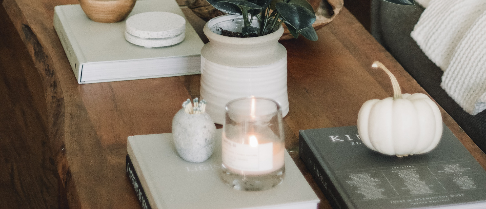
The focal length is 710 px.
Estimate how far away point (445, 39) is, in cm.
153.7
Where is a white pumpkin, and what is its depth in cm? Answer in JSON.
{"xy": [399, 122], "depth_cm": 97.5}
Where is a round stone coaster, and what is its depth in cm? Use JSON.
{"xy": [155, 24], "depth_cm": 131.1}
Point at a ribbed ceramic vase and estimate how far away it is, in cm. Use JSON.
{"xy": [241, 67], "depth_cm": 106.6}
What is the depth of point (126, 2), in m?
1.375
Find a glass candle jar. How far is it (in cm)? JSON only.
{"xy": [252, 144], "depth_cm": 88.1}
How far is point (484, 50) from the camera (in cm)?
139.3
